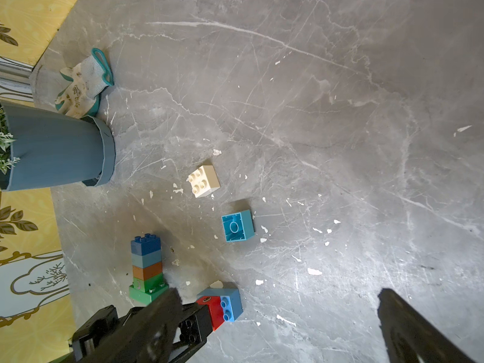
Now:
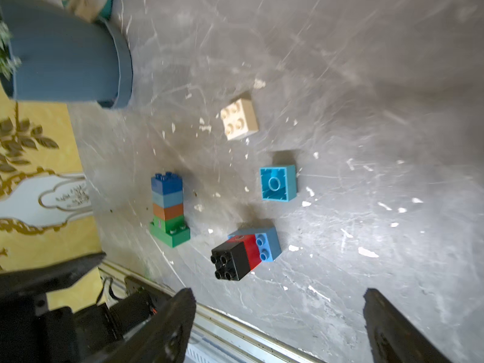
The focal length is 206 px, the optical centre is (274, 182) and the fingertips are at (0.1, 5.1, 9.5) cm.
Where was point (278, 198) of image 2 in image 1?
[238, 238]
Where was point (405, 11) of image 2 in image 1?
[301, 99]
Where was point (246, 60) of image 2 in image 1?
[206, 137]
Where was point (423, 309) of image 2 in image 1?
[362, 311]
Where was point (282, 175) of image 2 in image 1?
[239, 219]
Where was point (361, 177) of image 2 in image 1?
[297, 211]
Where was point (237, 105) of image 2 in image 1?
[200, 170]
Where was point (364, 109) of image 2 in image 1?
[289, 161]
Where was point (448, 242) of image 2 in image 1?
[364, 249]
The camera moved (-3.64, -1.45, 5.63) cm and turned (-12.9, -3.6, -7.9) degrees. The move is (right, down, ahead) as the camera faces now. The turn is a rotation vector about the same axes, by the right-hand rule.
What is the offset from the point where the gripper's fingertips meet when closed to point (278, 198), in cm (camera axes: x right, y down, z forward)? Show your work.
In image 1: (238, 238)
Lens distortion: small
Corrected for the turn = (238, 238) rotated by (12.9, 3.6, 7.9) degrees = (248, 186)
Parallax in x = 248 - 278 = -30 px
Pixels from centre = 248 - 274 = -26 px
Depth = (focal length · move right - pixels from centre · move ahead) / parallax = (206 · (-3.64) - (-26) · 5.63) / (-30) = (-749.84 - (-146.38)) / (-30) = -603.46 / (-30) = 20.1 cm
Right of the camera = (x - centre x) · depth / focal length = (278 - 274) · 20.1 / 206 = 0.4 cm
Down from the camera = (y - centre y) · depth / focal length = (198 - 182) · 20.1 / 206 = 1.6 cm
Offset = (right, down, depth) - fingertips = (0.4, 1.6, 20.1) - (0.1, 5.1, 9.5) = (0.3, -3.5, 10.6) cm
Between the fingers? no
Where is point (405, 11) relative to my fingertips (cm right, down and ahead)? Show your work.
In image 1: (301, 99)
Lens distortion: small
Corrected for the turn = (301, 99) rotated by (12.9, 3.6, 7.9) degrees = (335, 44)
Parallax in x = 335 - 405 = -70 px
Pixels from centre = 335 - 274 = 61 px
Depth = (focal length · move right - pixels from centre · move ahead) / parallax = (206 · (-3.64) - 61 · 5.63) / (-70) = (-749.84 - 343.43) / (-70) = -1093.27 / (-70) = 15.6 cm
Right of the camera ≈ 9.9 cm
Down from the camera ≈ -12.1 cm
Offset = (right, down, depth) - fingertips = (9.9, -12.1, 15.6) - (0.1, 5.1, 9.5) = (9.8, -17.2, 6.1) cm
Between the fingers? no
